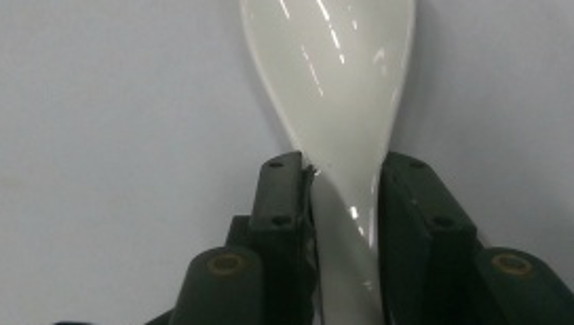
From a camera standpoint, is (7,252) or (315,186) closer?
(315,186)

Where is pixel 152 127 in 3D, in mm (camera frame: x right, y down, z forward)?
(-35, -9, 122)

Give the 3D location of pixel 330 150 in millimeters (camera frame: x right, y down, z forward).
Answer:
(9, -2, 98)

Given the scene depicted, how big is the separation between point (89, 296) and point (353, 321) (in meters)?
0.067

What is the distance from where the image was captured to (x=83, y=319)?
0.112 metres

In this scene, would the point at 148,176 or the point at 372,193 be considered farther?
the point at 148,176

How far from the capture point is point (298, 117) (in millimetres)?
100

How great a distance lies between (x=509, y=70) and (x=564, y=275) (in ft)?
0.170

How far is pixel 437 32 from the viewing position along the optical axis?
0.397 feet

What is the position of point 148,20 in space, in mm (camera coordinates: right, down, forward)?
(-39, -40, 130)

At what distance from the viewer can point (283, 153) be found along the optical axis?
10.1 centimetres

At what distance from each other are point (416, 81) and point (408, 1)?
20 mm

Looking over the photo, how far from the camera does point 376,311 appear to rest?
0.086 m

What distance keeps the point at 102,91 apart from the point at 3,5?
4.4 centimetres

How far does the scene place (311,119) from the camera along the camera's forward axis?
100 millimetres

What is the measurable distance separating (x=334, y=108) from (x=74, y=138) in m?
0.072

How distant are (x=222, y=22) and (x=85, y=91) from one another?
0.138 ft

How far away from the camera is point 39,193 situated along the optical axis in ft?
0.398

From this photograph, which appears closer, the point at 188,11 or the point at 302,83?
the point at 302,83

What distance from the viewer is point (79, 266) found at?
0.116 metres

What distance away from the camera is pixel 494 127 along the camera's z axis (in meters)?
0.114
